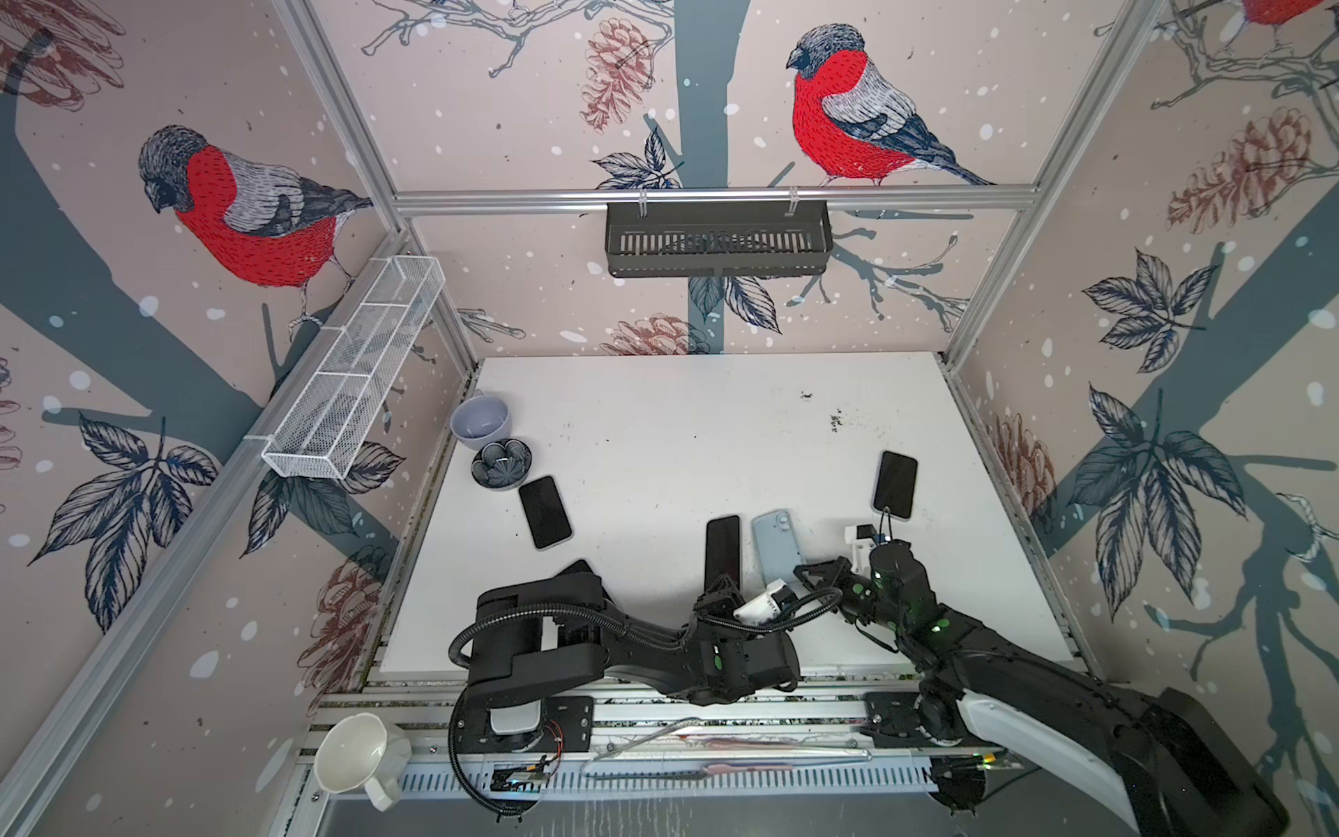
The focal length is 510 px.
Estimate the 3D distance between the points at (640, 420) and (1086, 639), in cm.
90.9
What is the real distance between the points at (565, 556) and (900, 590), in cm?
56.7
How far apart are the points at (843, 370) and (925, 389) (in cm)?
19.2
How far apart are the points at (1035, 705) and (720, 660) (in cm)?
33.4
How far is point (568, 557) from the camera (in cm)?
92.7
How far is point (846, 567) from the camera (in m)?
0.770
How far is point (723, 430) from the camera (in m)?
1.115
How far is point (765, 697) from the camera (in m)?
0.777
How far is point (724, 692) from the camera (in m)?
0.605
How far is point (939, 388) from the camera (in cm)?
120.8
